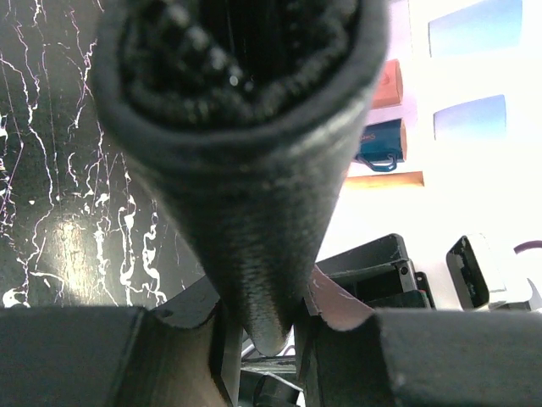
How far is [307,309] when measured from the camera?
7.6 cm

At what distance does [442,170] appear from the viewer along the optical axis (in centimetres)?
69.6

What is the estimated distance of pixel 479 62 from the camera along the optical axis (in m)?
0.640

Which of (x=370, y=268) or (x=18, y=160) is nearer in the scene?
(x=370, y=268)

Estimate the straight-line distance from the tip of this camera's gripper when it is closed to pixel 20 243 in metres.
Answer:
0.322

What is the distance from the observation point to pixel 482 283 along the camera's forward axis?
7.66 inches

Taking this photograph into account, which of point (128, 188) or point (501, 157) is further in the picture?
point (501, 157)

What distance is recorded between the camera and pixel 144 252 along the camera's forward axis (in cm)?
47.3

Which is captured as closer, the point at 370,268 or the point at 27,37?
the point at 370,268

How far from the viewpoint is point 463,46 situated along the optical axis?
55.3 cm

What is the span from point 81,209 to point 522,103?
764 mm

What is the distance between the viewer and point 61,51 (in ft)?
1.248

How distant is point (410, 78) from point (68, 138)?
1.985 feet

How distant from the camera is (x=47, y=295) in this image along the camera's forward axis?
1.179ft

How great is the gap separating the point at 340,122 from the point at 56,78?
0.444 m

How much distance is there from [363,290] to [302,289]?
185 millimetres

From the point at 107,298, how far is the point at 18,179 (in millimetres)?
176

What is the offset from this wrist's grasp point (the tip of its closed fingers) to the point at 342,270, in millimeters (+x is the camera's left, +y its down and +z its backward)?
(-56, 29, -104)

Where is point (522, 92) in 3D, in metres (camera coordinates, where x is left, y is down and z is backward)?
(-0.471, -0.214, -0.616)

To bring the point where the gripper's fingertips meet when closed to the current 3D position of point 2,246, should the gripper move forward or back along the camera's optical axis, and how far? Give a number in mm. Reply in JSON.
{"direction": "forward", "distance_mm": 175}

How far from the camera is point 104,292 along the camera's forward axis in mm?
418

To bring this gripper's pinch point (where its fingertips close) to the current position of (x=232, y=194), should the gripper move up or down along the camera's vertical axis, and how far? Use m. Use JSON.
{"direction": "up", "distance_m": 0.021}

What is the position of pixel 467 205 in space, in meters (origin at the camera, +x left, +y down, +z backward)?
(-0.406, -0.002, -0.683)

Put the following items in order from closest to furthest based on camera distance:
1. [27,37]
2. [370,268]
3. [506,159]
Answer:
[370,268] < [27,37] < [506,159]

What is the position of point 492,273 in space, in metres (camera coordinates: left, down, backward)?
(-0.130, 0.039, -0.192)

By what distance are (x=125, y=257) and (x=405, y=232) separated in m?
0.585

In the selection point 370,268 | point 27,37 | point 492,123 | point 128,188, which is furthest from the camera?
point 492,123
